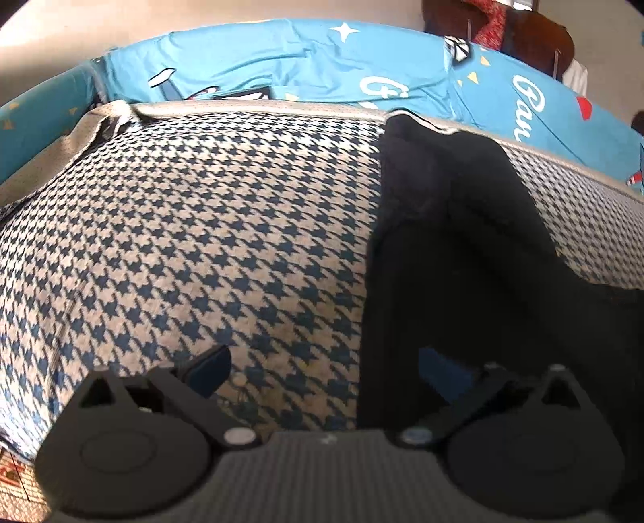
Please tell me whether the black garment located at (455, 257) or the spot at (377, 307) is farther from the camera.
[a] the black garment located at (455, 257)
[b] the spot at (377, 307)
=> a
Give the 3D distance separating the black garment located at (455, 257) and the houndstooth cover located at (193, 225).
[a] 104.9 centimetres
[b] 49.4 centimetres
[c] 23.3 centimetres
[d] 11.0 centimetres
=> c
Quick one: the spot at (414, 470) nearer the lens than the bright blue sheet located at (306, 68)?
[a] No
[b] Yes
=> b
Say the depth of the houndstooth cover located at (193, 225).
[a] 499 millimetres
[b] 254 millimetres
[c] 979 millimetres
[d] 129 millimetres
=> b
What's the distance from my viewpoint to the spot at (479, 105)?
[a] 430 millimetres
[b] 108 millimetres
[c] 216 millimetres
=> a
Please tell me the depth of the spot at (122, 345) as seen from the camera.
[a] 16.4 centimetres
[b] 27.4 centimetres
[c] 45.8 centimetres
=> a
